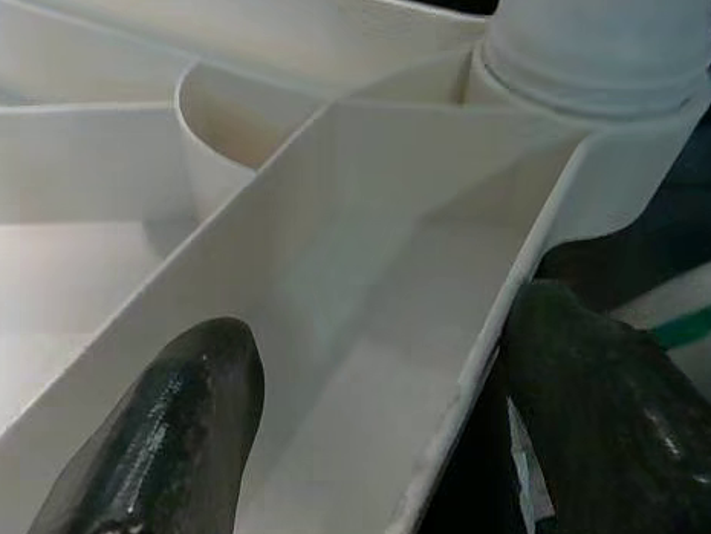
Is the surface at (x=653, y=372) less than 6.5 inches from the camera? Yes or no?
yes
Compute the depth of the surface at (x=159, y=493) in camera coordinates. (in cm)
5.9 centimetres
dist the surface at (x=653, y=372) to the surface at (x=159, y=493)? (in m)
0.054 metres
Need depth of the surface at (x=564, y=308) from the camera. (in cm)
9.1 centimetres
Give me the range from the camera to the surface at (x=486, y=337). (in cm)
10.2 centimetres
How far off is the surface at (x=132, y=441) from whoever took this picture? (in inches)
2.5 inches
